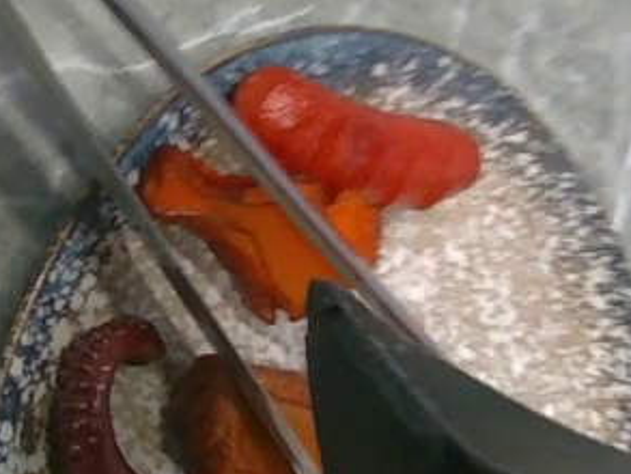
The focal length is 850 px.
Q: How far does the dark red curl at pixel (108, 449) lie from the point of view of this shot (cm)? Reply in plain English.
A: Looking through the camera, the dark red curl at pixel (108, 449) is about 17.9 centimeters away.
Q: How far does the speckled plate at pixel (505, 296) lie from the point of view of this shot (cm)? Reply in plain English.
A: Looking through the camera, the speckled plate at pixel (505, 296) is about 31.1 centimeters away.
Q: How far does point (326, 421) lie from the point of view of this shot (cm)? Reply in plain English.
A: Looking through the camera, point (326, 421) is about 13.1 centimeters away.
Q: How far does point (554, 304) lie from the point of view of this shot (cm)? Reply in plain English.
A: Looking through the camera, point (554, 304) is about 33.0 centimeters away.
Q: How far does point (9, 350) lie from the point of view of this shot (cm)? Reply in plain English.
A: Looking through the camera, point (9, 350) is about 16.9 centimeters away.
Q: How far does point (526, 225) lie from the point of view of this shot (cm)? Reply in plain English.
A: Looking through the camera, point (526, 225) is about 32.0 centimeters away.
